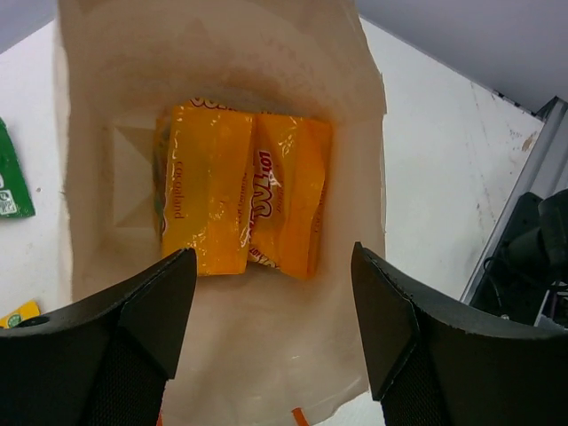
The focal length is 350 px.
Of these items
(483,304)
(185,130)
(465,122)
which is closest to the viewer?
(185,130)

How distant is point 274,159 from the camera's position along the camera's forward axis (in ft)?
0.868

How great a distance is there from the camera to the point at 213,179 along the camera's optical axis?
258 mm

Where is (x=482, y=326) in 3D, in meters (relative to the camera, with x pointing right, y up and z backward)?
(0.035, -0.020, -0.062)

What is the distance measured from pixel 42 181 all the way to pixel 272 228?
12.88 inches

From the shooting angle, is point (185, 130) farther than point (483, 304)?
No

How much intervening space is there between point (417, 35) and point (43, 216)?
24.82 inches

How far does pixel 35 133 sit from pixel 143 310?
1.543ft

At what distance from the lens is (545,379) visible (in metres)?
0.042

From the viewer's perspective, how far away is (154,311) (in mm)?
104

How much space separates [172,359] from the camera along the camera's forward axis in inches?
4.70

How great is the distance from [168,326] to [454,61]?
2.126 ft

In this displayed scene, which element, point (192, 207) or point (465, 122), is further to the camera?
point (465, 122)

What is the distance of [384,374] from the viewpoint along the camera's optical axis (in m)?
0.097

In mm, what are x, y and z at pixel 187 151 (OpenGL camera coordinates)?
(-74, 47, -251)

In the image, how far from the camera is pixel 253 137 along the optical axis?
265 millimetres

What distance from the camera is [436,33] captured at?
0.574 meters

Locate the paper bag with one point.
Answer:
(222,80)
